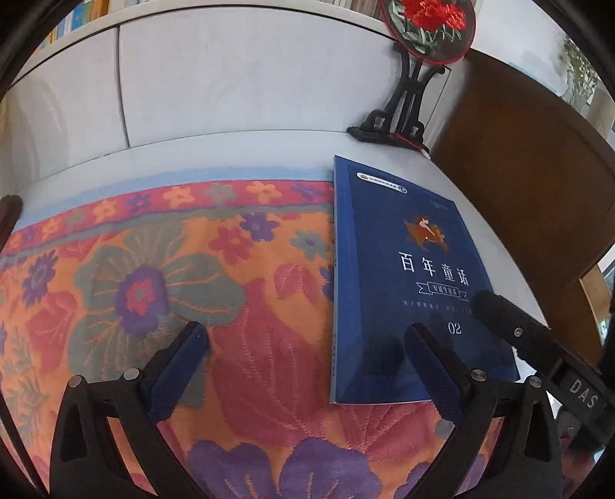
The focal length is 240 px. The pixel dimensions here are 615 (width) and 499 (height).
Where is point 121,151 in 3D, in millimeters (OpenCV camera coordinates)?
(-236, -134, 213)

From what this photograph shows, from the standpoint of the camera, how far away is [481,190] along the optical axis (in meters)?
0.310

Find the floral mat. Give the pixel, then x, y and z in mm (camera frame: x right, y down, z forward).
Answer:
[238, 291], at (-37, 20, 128)

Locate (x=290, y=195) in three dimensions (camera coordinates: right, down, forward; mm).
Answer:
(-13, -50, 192)

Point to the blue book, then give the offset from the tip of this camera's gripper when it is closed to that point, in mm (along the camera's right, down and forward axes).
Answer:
(399, 276), offset (63, -21, 17)

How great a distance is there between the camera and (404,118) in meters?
0.309

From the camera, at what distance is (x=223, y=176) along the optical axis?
0.201 metres

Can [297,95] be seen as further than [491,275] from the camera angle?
Yes

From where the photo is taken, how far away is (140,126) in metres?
0.208

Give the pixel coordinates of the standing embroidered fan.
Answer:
[427, 27]

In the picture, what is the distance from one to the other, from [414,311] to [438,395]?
0.228ft

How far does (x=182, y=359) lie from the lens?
79 mm

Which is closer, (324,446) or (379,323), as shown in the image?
(324,446)

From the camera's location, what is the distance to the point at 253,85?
227 mm

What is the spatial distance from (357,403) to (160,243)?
0.497 feet

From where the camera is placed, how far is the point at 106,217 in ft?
0.476

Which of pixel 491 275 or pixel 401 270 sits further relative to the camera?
pixel 491 275

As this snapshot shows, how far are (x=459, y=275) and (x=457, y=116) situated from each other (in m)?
0.355

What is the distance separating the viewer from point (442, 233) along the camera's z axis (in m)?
0.188

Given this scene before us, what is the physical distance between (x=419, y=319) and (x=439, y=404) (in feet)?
0.226
